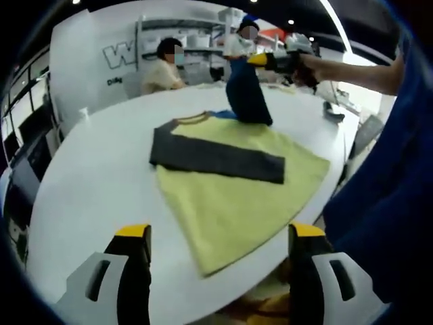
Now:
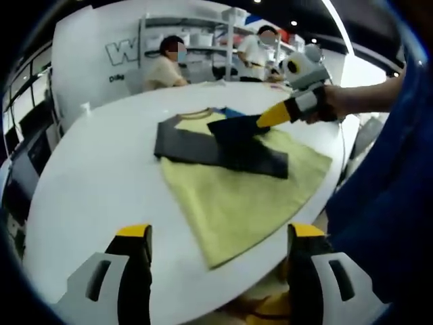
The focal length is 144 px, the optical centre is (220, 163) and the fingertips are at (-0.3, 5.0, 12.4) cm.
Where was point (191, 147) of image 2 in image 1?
[186, 154]
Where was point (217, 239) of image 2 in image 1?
[211, 247]
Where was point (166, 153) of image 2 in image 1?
[161, 160]
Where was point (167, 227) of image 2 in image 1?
[162, 233]
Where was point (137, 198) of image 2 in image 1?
[133, 205]
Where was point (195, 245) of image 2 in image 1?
[189, 253]
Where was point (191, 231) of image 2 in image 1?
[185, 240]
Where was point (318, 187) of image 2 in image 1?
[316, 190]
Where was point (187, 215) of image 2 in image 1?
[181, 223]
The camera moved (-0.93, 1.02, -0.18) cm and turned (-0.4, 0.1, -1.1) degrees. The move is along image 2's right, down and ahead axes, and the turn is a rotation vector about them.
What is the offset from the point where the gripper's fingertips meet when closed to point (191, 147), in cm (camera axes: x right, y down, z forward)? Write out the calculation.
In image 1: (186, 154)
Lens distortion: small
Without the rotation = (186, 154) rotated by (0.4, -0.1, 1.1) degrees = (186, 152)
Parallax in x = 186 - 191 = -5 px, too small to triangulate
Estimated depth ≈ 31.0 cm
Right of the camera = (x - centre x) * depth / focal length = (191 - 220) * 31.0 / 144 = -6.2 cm
Down from the camera = (y - centre y) * depth / focal length = (147 - 163) * 31.0 / 144 = -3.4 cm
From the fingertips = (right, down, depth) - fingertips = (-6.2, -3.4, 31.0) - (-0.3, 5.0, 12.4) = (-5.9, -8.4, 18.6) cm
Is that point where the fingertips would close? no
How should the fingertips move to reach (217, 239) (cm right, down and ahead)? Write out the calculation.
In image 1: (211, 247)
Lens distortion: too large to triangulate
Estimated depth ≈ 16.5 cm
Right of the camera ≈ -0.3 cm
Down from the camera ≈ 9.6 cm
From the fingertips = (right, down, depth) - fingertips = (-0.3, 9.6, 16.5) - (-0.3, 5.0, 12.4) = (0.0, 4.6, 4.1) cm
Is that point where the fingertips would close? no
